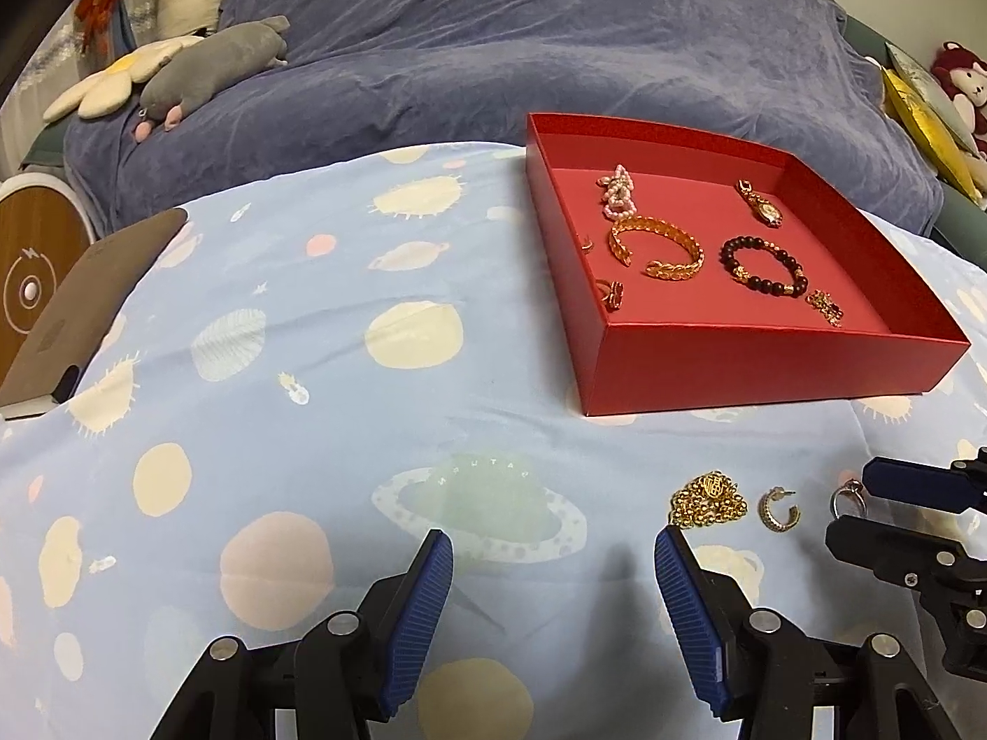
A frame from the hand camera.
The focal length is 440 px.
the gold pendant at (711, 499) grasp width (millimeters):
19
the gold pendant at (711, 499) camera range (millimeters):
156
